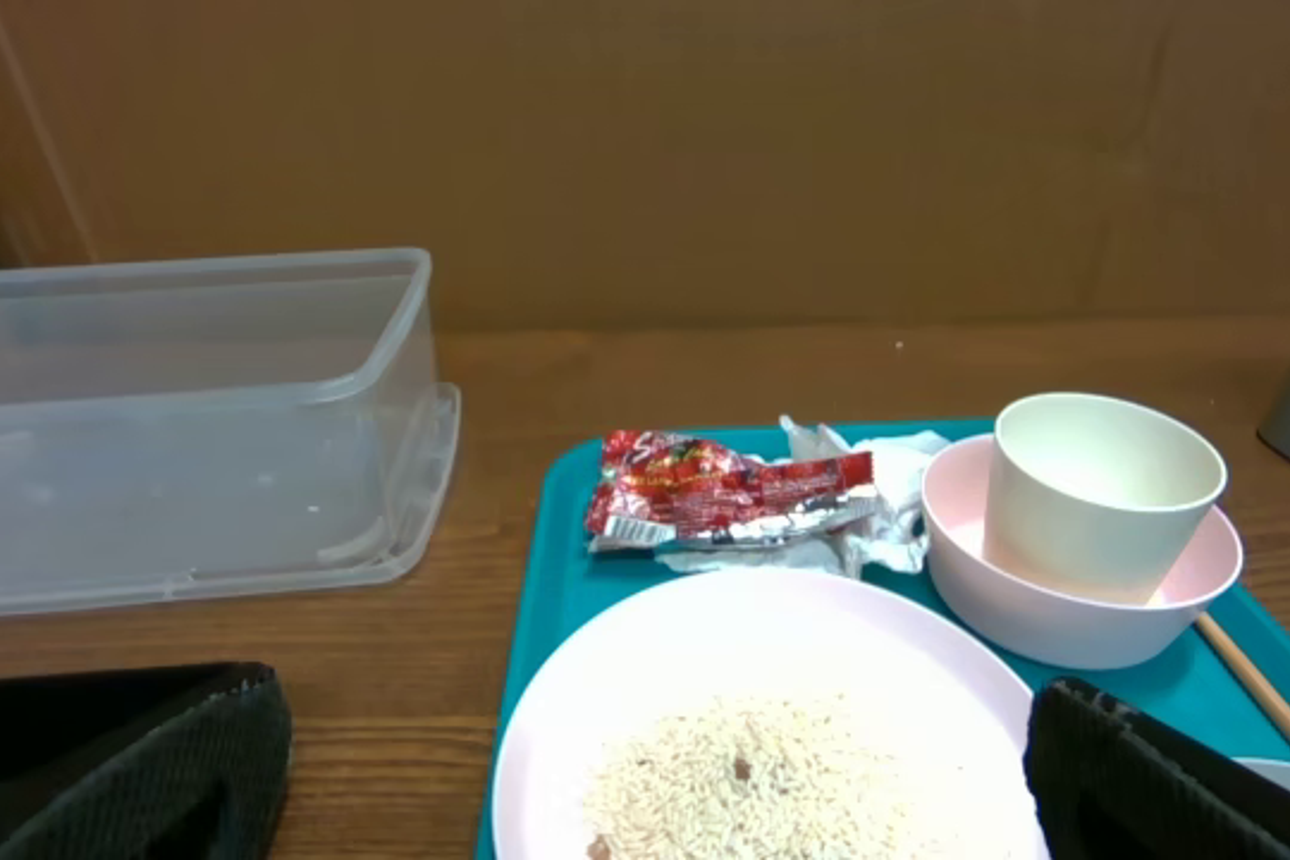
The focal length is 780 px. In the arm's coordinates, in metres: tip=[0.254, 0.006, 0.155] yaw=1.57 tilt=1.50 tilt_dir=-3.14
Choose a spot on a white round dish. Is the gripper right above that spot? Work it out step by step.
White round dish: at (732, 631)
Where the gripper would land: below the picture
Gap right in the picture ≈ 0.026 m
Gap up in the picture ≈ 0.158 m
Picture right, in the arm's axes = (cos(yaw), sin(yaw)) = (cos(1.57), sin(1.57)) = (0.001, 1.000)
Picture up, in the arm's axes = (-sin(yaw), cos(yaw)) = (-1.000, 0.001)
Move = gap right × picture right + gap up × picture up = 0.026 × (0.001, 1.000) + 0.158 × (-1.000, 0.001) = (-0.158, 0.026) m
Goal = tip + move = (0.254, 0.006) + (-0.158, 0.026) = (0.096, 0.032) m
Length of the move = √((-0.158)² + 0.026²) = 0.160 m
Lined up (within 0.02 m)? 0.160 ≥ 0.02, so no
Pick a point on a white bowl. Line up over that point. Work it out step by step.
White bowl: at (1071, 631)
Where the gripper would land: below the picture
Gap right in the picture ≈ 0.148 m
Gap up in the picture ≈ 0.143 m
Picture right, in the arm's axes = (cos(yaw), sin(yaw)) = (cos(1.57), sin(1.57)) = (0.001, 1.000)
Picture up, in the arm's axes = (-sin(yaw), cos(yaw)) = (-1.000, 0.001)
Move = gap right × picture right + gap up × picture up = 0.148 × (0.001, 1.000) + 0.143 × (-1.000, 0.001) = (-0.143, 0.148) m
Goal = tip + move = (0.254, 0.006) + (-0.143, 0.148) = (0.111, 0.154) m
Length of the move = √((-0.143)² + 0.148²) = 0.206 m
Lined up to begin with (within 0.02 m)? 0.206 ≥ 0.02, so no
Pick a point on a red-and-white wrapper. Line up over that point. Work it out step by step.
Red-and-white wrapper: at (689, 498)
Where the gripper would land: below the picture
Gap right in the picture ≈ 0.011 m
Gap up in the picture ≈ 0.231 m
Picture right, in the arm's axes = (cos(yaw), sin(yaw)) = (cos(1.57), sin(1.57)) = (0.001, 1.000)
Picture up, in the arm's axes = (-sin(yaw), cos(yaw)) = (-1.000, 0.001)
Move = gap right × picture right + gap up × picture up = 0.011 × (0.001, 1.000) + 0.231 × (-1.000, 0.001) = (-0.231, 0.011) m
Goal = tip + move = (0.254, 0.006) + (-0.231, 0.011) = (0.023, 0.017) m
Length of the move = √((-0.231)² + 0.011²) = 0.231 m
Lined up to begin with (within 0.02 m)? 0.231 ≥ 0.02, so no
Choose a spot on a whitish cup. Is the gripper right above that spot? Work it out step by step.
Whitish cup: at (1107, 478)
Where the gripper would land: below the picture
Gap right in the picture ≈ 0.176 m
Gap up in the picture ≈ 0.194 m
Picture right, in the arm's axes = (cos(yaw), sin(yaw)) = (cos(1.57), sin(1.57)) = (0.001, 1.000)
Picture up, in the arm's axes = (-sin(yaw), cos(yaw)) = (-1.000, 0.001)
Move = gap right × picture right + gap up × picture up = 0.176 × (0.001, 1.000) + 0.194 × (-1.000, 0.001) = (-0.194, 0.176) m
Goal = tip + move = (0.254, 0.006) + (-0.194, 0.176) = (0.060, 0.182) m
Length of the move = √((-0.194)² + 0.176²) = 0.262 m
Lined up (within 0.02 m)? 0.262 ≥ 0.02, so no
